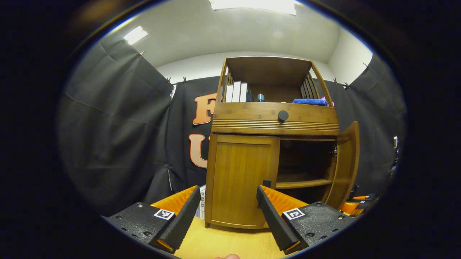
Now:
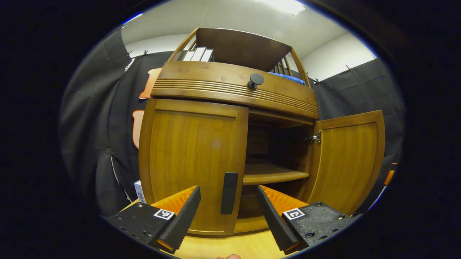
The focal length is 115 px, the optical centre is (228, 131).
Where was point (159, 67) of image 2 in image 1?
[204, 95]
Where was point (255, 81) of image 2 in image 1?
[282, 118]
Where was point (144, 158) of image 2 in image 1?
[211, 175]
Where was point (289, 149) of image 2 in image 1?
[319, 161]
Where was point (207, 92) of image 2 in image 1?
[250, 129]
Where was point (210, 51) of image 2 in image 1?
[245, 85]
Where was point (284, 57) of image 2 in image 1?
[308, 72]
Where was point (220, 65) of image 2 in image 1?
[256, 104]
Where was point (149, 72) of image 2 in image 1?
[195, 99]
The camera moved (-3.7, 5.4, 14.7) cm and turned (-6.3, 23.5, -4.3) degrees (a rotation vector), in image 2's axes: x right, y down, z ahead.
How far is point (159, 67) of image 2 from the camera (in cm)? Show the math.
Match in image 1: (204, 95)
Lens distortion: too large to triangulate
Depth ≈ 64.1 cm
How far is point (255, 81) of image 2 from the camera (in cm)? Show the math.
Match in image 1: (282, 118)
Lens distortion: too large to triangulate
Depth ≈ 25.9 cm
